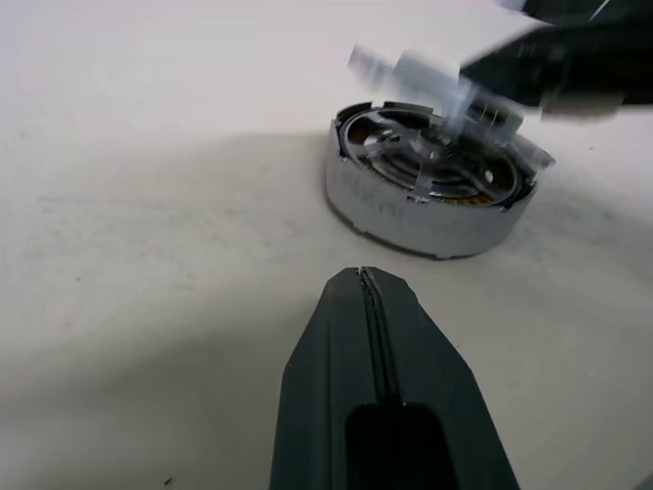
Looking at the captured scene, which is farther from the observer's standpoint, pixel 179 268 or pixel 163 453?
pixel 179 268

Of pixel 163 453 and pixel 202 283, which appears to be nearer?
pixel 163 453

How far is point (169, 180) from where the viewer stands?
168 millimetres

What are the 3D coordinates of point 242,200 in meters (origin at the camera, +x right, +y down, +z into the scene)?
(-0.035, -0.019, 0.166)

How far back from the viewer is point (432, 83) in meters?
0.167

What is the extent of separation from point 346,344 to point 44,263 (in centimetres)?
11.1

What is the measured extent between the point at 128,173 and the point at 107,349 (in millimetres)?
87

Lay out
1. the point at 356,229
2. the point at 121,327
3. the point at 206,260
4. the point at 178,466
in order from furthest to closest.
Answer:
1. the point at 356,229
2. the point at 206,260
3. the point at 121,327
4. the point at 178,466

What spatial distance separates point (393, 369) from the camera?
6.2 centimetres

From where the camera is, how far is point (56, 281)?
0.122m

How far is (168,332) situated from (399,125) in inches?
5.28

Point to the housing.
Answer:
(429,199)

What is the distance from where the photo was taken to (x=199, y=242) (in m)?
0.144

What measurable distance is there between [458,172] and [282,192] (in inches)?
2.92

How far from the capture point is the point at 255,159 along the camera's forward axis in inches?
7.48

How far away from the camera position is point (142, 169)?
17.1 centimetres

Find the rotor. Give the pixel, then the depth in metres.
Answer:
(359, 134), 0.176 metres

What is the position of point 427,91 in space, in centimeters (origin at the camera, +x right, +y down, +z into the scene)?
(4.2, -6.5, 16.9)

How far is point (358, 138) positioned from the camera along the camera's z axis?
0.568ft
